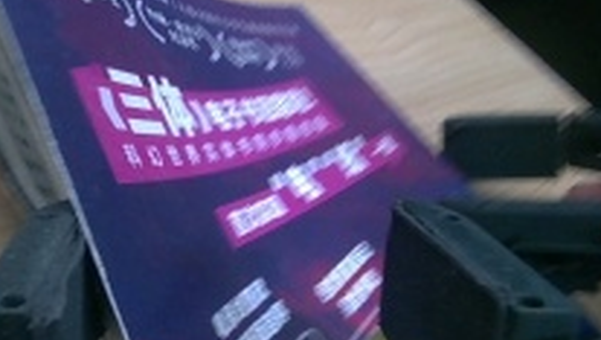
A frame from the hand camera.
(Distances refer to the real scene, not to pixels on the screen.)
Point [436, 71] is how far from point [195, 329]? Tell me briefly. Somewhere around 25 cm.
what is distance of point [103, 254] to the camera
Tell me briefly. Close to 9 cm.
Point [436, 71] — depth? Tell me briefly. 33 cm or so.
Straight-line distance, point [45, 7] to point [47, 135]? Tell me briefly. Best guess: 4 cm.
